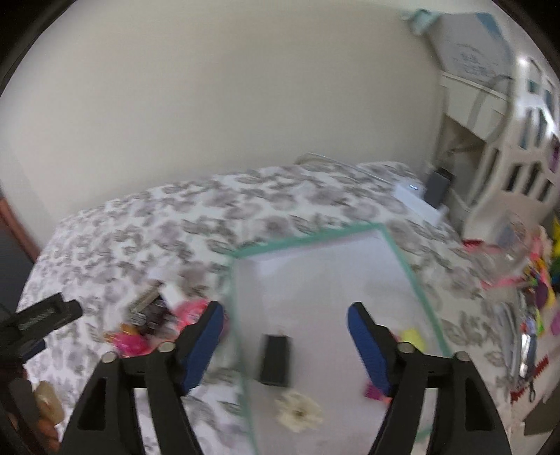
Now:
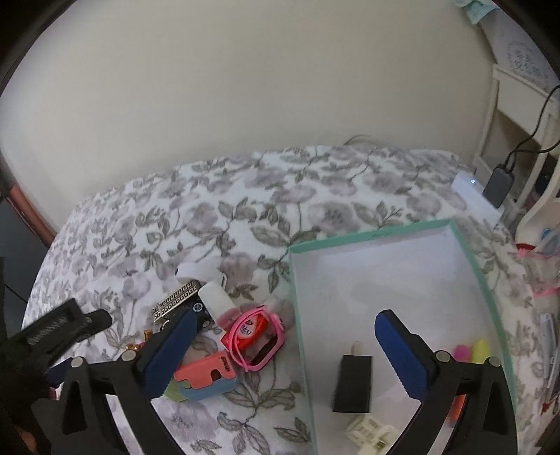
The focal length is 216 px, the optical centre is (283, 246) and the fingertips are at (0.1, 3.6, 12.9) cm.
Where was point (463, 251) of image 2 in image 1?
[392, 250]
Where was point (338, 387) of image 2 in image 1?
[263, 363]
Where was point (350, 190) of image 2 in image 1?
[290, 205]
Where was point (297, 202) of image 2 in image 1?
[244, 217]
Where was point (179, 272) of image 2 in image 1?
[147, 276]
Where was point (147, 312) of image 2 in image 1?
[123, 311]
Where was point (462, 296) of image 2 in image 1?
[391, 290]
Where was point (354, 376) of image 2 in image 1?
[274, 353]
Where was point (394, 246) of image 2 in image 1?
[324, 250]
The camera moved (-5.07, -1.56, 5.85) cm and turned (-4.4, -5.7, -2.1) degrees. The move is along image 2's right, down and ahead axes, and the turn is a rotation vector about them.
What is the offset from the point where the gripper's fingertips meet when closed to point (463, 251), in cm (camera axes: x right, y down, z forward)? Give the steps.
In image 1: (392, 250)
Lens distortion: too large to triangulate
Depth by eye: about 21.2 cm
Right of the camera: about 23.9 cm
Down from the camera: about 0.6 cm
From the fingertips = (right, down, depth) - fingertips = (23.9, 0.6, 21.2) - (0.1, 3.6, 12.9) = (23.8, -3.0, 8.3) cm
Between the fingers? no
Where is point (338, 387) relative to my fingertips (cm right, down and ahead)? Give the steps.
In image 1: (263, 363)
Lens distortion: too large to triangulate
Depth by eye: about 14.0 cm
Right of the camera: about 4.3 cm
Down from the camera: about 11.1 cm
From the fingertips = (right, down, depth) - fingertips = (4.3, 11.1, 14.0) - (0.1, 3.6, 12.9) = (4.2, 7.5, 1.1) cm
Between the fingers? no
